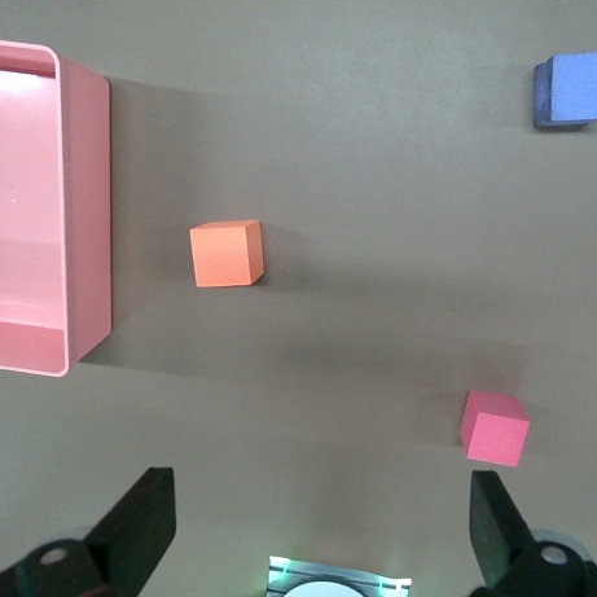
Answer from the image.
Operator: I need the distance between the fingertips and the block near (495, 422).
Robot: From the end effector fingertips to the block near (495, 422) it is 0.427 m.
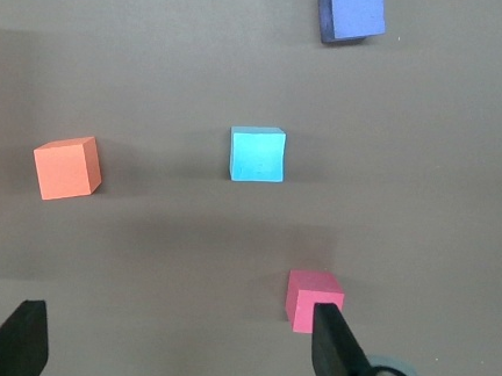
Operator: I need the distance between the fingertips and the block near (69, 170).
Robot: From the end effector fingertips to the block near (69, 170) it is 0.400 m.
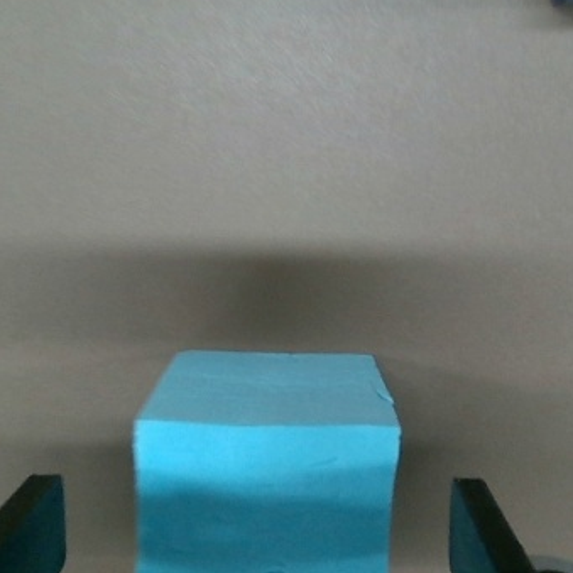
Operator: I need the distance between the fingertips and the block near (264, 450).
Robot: From the end effector fingertips to the block near (264, 450) it is 0.022 m.
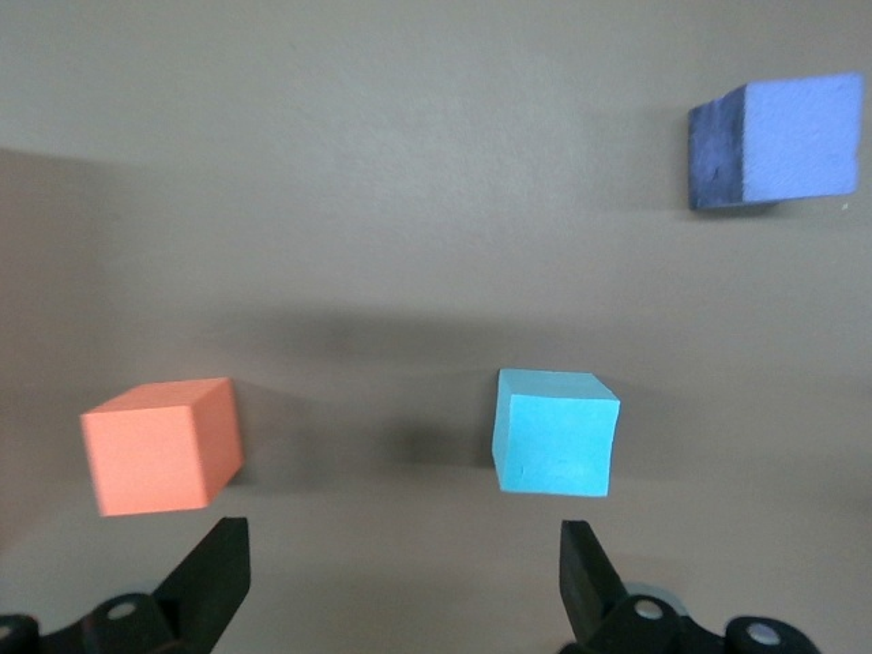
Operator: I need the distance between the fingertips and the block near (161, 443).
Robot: From the end effector fingertips to the block near (161, 443) it is 0.193 m.
